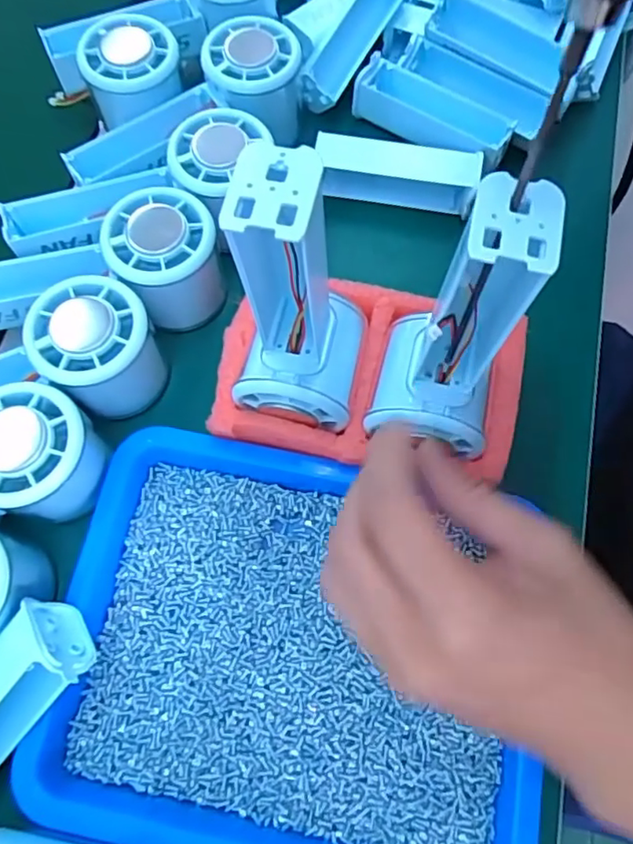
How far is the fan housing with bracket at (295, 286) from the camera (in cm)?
22.5
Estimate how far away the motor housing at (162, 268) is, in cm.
31.0
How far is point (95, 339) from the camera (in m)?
0.268
